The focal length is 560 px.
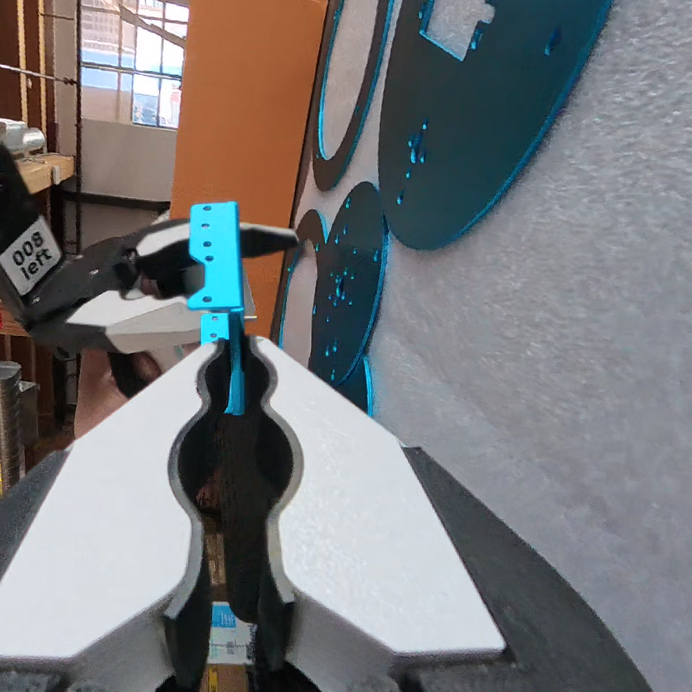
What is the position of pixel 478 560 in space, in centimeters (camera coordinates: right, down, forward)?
(1.7, 2.9, 7.8)

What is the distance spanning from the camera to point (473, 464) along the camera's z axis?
126mm

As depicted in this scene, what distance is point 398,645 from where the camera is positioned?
0.06m

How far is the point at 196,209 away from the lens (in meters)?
0.14

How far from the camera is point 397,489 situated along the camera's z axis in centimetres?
8.8

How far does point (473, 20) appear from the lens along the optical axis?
157mm

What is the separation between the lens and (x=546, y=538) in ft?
0.33

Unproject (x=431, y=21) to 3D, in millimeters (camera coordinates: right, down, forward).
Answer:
(22, -96, 184)

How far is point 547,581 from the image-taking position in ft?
0.25

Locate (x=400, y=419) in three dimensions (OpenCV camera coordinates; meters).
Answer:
(0.013, 0.022, 0.166)

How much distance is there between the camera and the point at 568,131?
0.11 metres

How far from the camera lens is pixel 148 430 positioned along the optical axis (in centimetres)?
9.3
